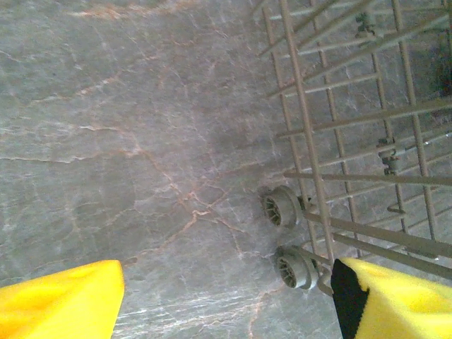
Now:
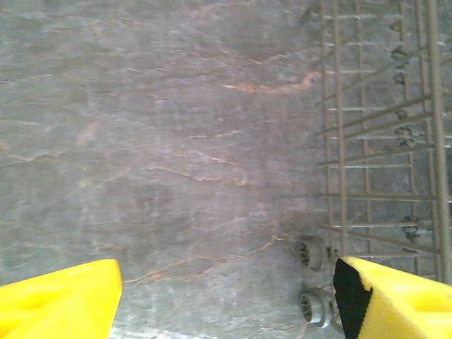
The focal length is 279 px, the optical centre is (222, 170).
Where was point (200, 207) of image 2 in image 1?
[80, 199]
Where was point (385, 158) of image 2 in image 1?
[320, 80]
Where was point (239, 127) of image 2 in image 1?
[110, 74]
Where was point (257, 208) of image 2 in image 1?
[164, 181]
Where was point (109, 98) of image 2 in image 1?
out of view
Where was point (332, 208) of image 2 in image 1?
[264, 158]
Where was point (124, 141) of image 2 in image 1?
out of view
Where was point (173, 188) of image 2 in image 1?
[28, 183]
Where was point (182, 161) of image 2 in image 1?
[32, 141]
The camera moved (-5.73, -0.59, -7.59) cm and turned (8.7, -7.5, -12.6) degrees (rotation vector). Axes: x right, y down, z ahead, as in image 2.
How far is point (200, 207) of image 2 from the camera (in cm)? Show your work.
Same point in image 1: (80, 199)
Lens distortion: small
Without the rotation = (80, 199) rotated by (-8.7, 7.5, 12.6) degrees = (114, 213)
Parallax in x = 114 - 200 = -86 px
Pixels from centre = 114 - 222 = -108 px
Depth = (focal length * move right - pixels from centre * move ahead) / parallax = (279 * (-5.73) - (-108) * (-7.59)) / (-86) = (-1598.67 - 819.72) / (-86) = -2418.39 / (-86) = 28.1 cm
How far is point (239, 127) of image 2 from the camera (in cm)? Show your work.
Same point in image 1: (110, 74)
Lens distortion: small
Without the rotation = (110, 74) rotated by (-8.7, 7.5, 12.6) degrees = (171, 105)
Parallax in x = 171 - 239 = -68 px
Pixels from centre = 171 - 222 = -51 px
Depth = (focal length * move right - pixels from centre * move ahead) / parallax = (279 * (-5.73) - (-51) * (-7.59)) / (-68) = (-1598.67 - 387.09) / (-68) = -1985.76 / (-68) = 29.2 cm
